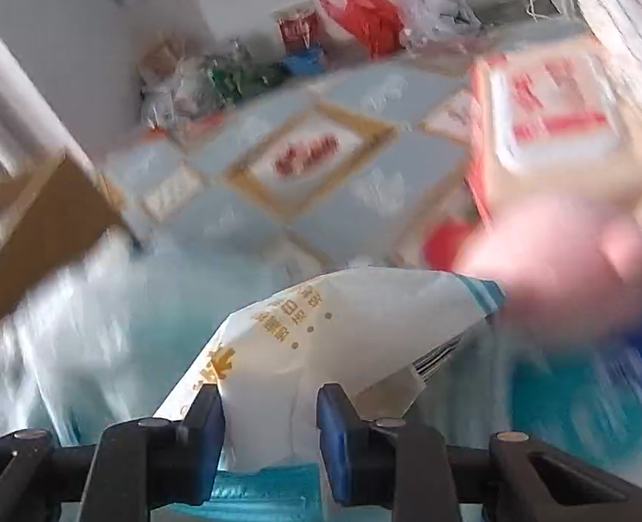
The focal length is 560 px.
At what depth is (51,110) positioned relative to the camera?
150.2 cm

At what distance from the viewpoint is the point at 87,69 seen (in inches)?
64.73

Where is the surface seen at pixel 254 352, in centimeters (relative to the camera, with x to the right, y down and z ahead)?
(-1.6, 2.2, 13.5)

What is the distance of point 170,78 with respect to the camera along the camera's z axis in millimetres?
1828

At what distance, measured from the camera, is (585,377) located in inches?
8.04

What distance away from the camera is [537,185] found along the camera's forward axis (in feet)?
0.984

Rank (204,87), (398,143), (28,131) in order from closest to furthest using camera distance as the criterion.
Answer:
(398,143)
(28,131)
(204,87)

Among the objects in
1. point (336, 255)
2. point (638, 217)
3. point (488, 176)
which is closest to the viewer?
point (638, 217)

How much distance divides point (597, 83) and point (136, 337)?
12.30 inches

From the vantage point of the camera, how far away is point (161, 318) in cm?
25.4

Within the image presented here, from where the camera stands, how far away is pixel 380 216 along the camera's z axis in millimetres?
412

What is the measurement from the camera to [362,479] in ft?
0.291

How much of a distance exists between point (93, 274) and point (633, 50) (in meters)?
0.356

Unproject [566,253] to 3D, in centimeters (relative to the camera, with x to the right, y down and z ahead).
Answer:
(9.4, -0.3, 19.9)

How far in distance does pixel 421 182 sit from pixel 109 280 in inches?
9.70

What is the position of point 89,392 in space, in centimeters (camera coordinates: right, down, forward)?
(-11.2, 6.4, 24.9)

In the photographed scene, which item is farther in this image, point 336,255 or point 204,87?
point 204,87

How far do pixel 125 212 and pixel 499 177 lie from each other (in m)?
0.408

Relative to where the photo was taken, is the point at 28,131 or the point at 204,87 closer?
the point at 28,131

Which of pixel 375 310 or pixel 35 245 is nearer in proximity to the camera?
pixel 375 310

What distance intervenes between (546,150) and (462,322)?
0.192m

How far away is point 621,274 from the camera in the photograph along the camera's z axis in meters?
0.192

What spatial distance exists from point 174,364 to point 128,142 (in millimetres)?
1657
